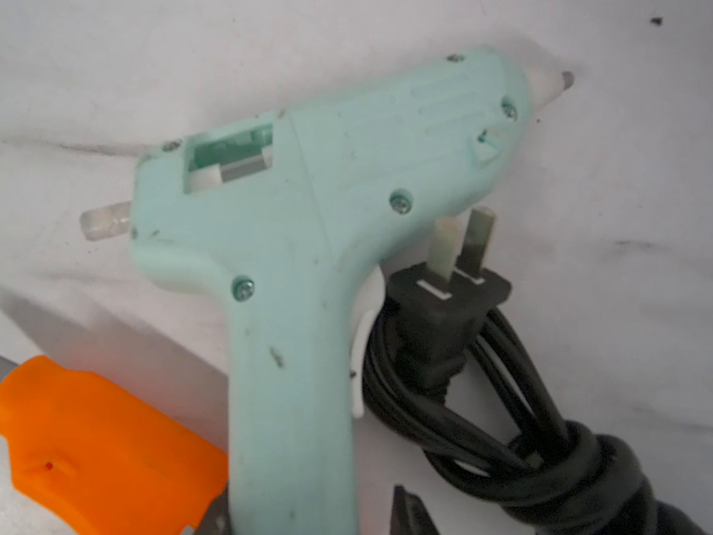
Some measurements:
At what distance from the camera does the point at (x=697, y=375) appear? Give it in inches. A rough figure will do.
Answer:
That's 5 inches.
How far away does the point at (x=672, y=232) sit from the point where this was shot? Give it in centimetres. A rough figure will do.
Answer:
That's 13 centimetres.
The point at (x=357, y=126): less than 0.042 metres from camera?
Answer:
No
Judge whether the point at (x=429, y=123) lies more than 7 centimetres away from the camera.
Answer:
Yes
